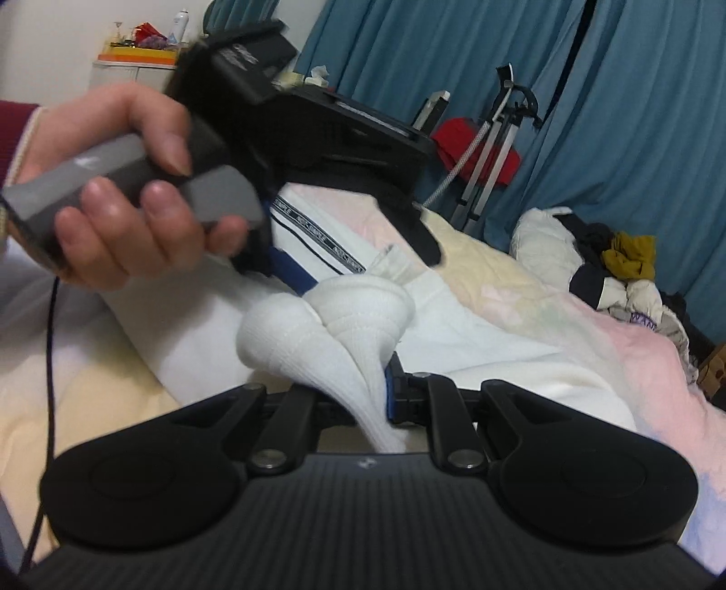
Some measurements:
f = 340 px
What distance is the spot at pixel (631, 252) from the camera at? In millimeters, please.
About 977 mm.
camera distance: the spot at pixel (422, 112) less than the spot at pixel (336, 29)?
yes
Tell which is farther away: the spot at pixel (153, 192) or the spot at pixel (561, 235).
The farther one is the spot at pixel (561, 235).
